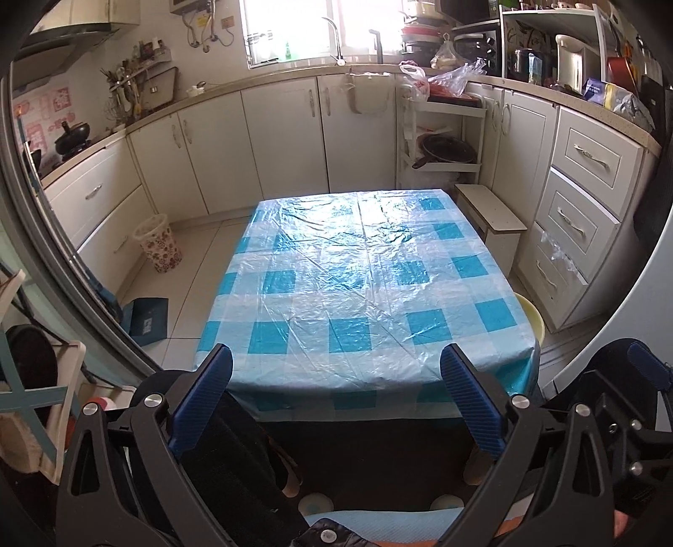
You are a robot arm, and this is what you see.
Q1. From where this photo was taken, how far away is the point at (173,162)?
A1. That's 1.093 meters.

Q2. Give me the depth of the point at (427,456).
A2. Approximately 0.530 meters.

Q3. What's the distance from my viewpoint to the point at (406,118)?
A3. It's roughly 0.976 meters from the lens.

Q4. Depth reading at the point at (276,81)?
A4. I'd say 0.911 meters.

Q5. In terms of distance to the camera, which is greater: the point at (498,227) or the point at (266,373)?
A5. It would be the point at (498,227).

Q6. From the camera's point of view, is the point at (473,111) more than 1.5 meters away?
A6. No

